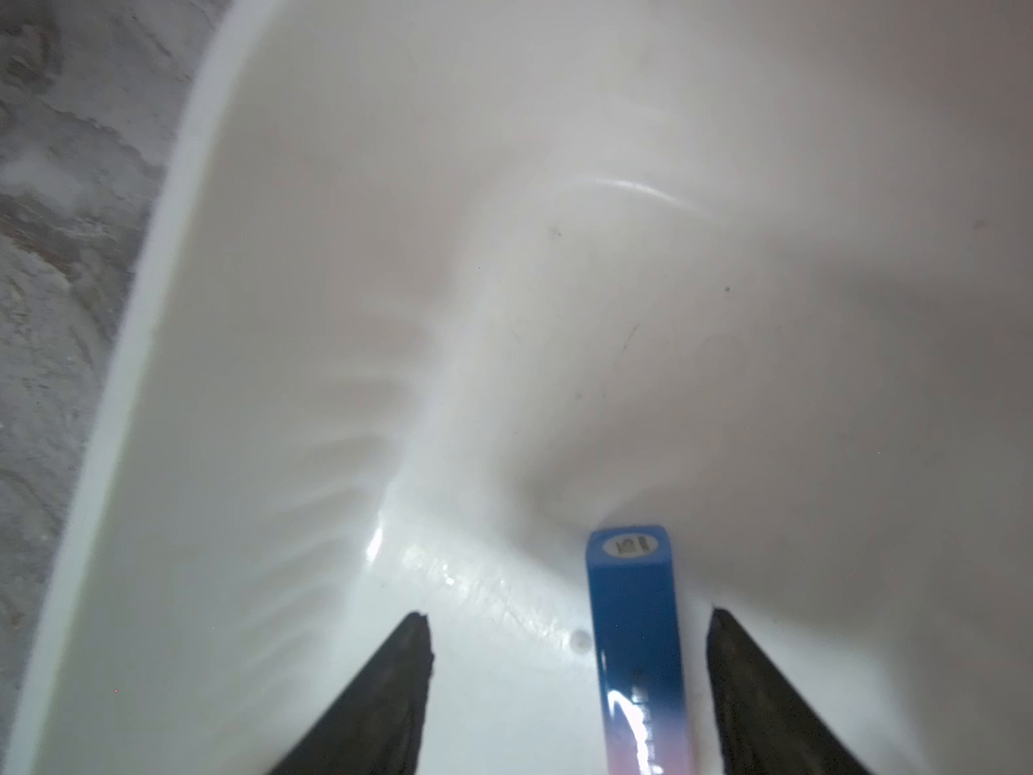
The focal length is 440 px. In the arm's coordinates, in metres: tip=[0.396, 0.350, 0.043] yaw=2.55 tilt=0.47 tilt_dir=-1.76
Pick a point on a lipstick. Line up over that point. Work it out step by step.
Lipstick: at (642, 652)
Spot straight below the gripper: (590, 587)
Gap right in the picture ≈ 0.014 m
Gap up in the picture ≈ -0.001 m
Picture right, in the arm's axes = (cos(yaw), sin(yaw)) = (cos(2.55), sin(2.55)) = (-0.830, 0.558)
Picture up, in the arm's axes = (-sin(yaw), cos(yaw)) = (-0.558, -0.830)
Move = gap right · picture right + gap up · picture up = 0.014 · (-0.830, 0.558) + (-0.001) · (-0.558, -0.830) = (-0.011, 0.009) m
Target = tip + move = (0.396, 0.350) + (-0.011, 0.009) = (0.385, 0.359) m
Length of the move = √((-0.011)² + 0.009²) = 0.014 m
Lined up before moving (within 0.02 m)? 0.014 < 0.02, so yes
